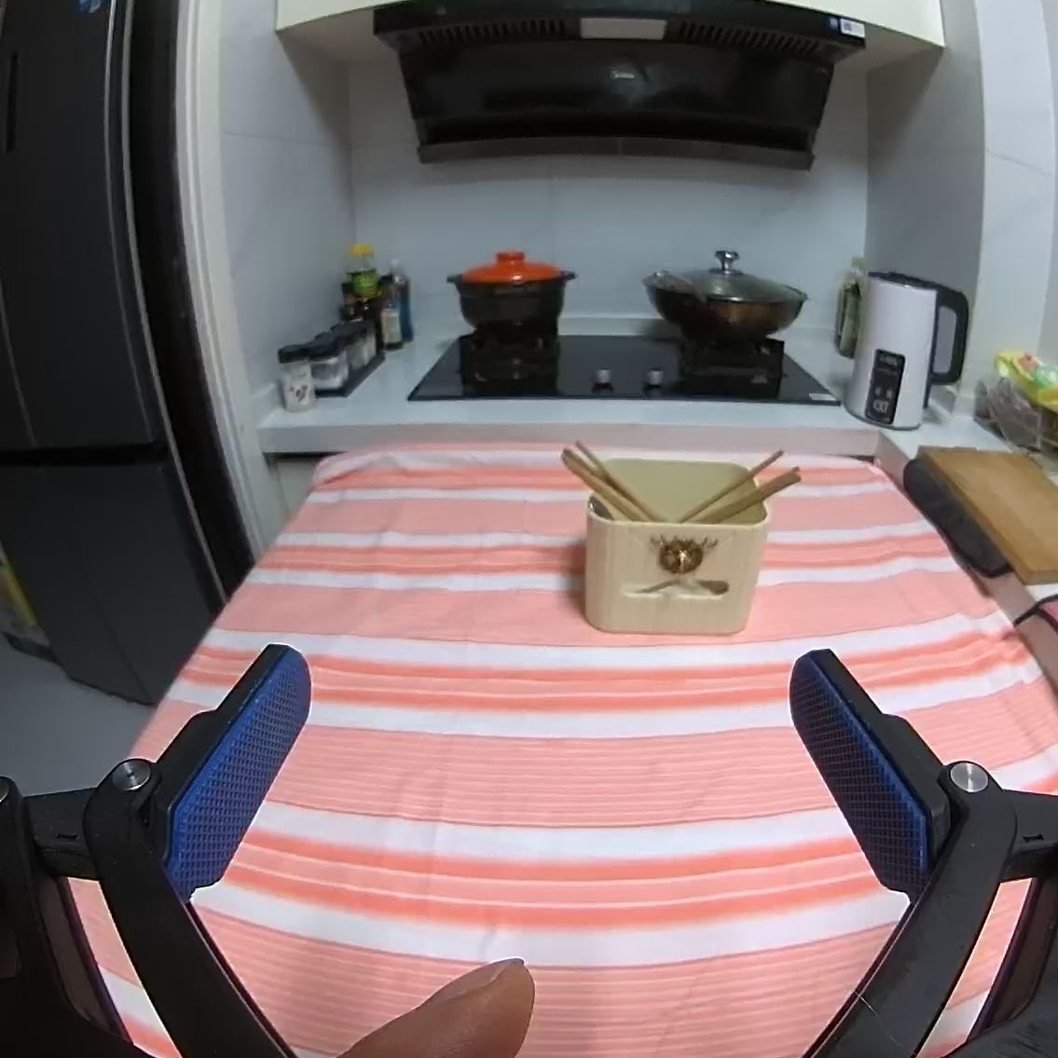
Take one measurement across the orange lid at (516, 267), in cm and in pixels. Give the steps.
True span ≈ 15.7 cm
Opposite edges: (474, 267), (556, 267)
Apparent span = 556 - 474 = 82 px
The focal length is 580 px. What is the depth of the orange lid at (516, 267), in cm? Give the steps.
Depth = focal length * true span / apparent span = 580 * 15.7 / 82 = 111.0 cm
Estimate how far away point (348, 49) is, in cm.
93.7
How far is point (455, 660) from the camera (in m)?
0.501
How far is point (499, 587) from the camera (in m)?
0.594
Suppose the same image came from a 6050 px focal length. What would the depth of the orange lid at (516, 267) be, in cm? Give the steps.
Depth = focal length * true span / apparent span = 6050 * 15.7 / 82 = 1158.4 cm
